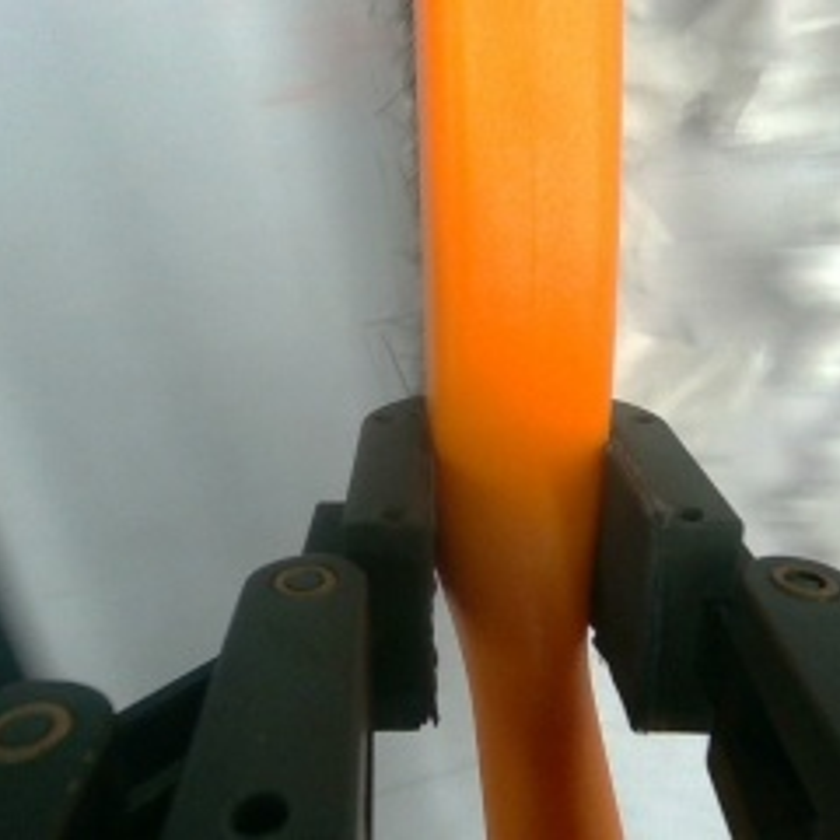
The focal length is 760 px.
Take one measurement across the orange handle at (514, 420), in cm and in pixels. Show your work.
Physical size ≈ 2.0 cm
Opposite edges: (432, 420), (607, 420)
Size in pixels = 607 - 432 = 175 px
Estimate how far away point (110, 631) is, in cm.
16.7
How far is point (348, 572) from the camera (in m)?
0.073
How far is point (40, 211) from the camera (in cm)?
15.8
